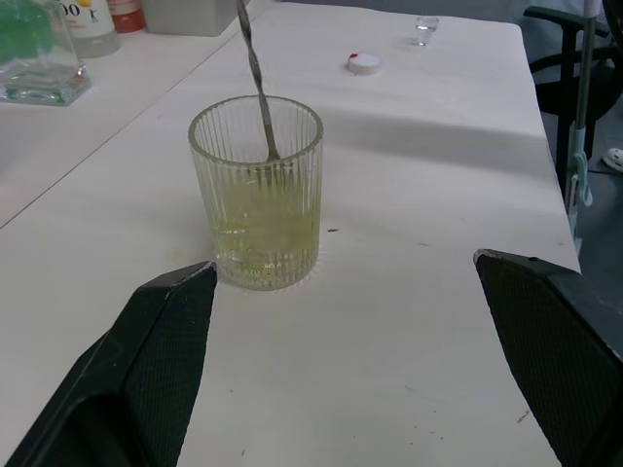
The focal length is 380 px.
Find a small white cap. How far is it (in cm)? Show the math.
Location: (364, 63)
Edge pixels: (347, 63), (380, 63)
Size in the image = 380 - 347 = 33 px
True size ≈ 3.9 cm
Depth = focal length * true size / size in the image = 380 * 3.9 / 33 = 44.9 cm
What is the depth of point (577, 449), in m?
0.065
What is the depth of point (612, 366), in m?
0.056
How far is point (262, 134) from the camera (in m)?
0.225
